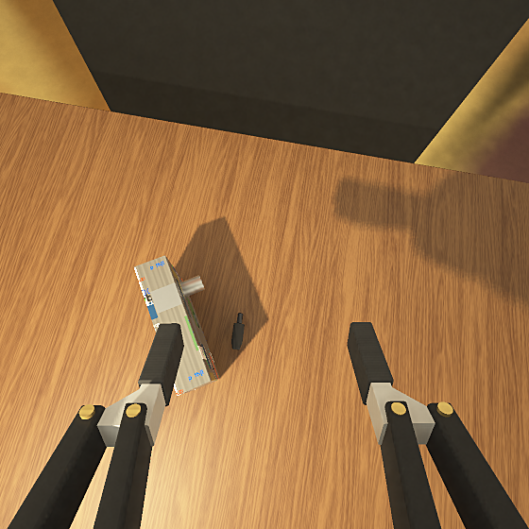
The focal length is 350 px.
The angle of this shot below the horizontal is 73 degrees.
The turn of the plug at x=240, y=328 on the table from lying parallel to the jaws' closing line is 83 degrees.
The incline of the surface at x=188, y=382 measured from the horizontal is 0 degrees.
